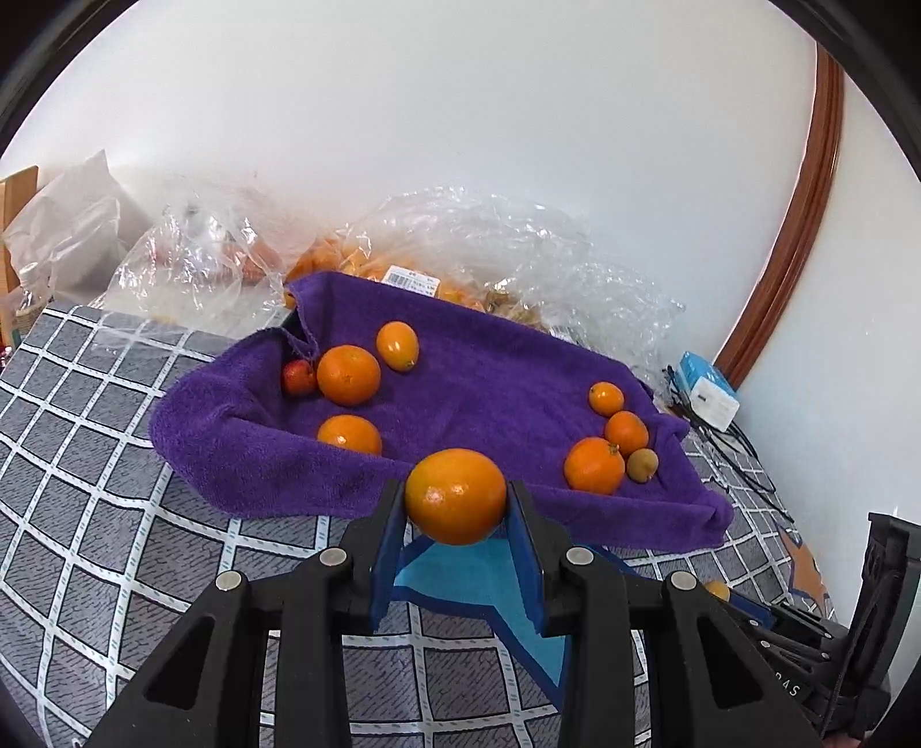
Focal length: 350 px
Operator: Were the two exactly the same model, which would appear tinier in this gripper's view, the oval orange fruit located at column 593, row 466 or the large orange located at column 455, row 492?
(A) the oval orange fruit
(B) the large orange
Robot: A
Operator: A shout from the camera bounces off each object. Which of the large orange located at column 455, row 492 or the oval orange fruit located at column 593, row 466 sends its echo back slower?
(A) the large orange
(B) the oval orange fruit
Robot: B
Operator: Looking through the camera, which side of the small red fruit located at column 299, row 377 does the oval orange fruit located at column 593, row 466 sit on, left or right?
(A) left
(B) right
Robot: B
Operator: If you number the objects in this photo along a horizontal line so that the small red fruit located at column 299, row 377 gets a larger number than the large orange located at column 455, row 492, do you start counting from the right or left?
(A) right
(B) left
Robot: A
